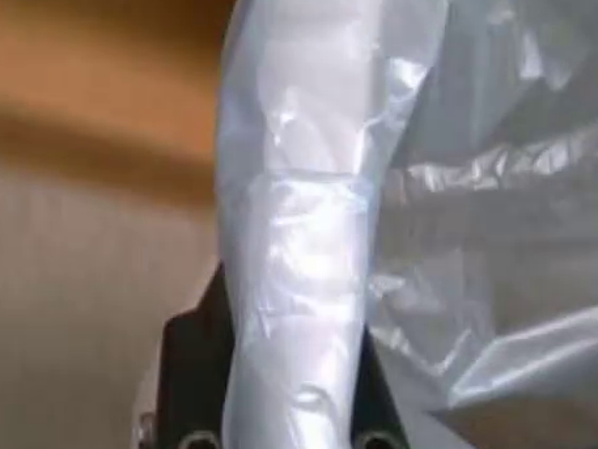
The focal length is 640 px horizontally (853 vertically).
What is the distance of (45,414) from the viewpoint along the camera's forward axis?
0.390 metres

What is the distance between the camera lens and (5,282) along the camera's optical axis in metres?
0.415

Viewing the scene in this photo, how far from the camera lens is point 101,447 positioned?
0.398 meters

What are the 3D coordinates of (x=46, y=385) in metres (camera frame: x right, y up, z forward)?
(-0.163, -0.078, 0.399)

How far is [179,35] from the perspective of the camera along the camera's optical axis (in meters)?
0.501

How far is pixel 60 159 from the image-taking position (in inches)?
17.77

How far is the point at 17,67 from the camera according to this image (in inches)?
16.43

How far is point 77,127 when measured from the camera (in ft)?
1.401

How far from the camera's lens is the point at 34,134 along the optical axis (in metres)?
0.428

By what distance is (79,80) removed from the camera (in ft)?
1.433

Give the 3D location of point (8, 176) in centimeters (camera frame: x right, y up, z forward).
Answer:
(-21.0, 2.7, 44.9)
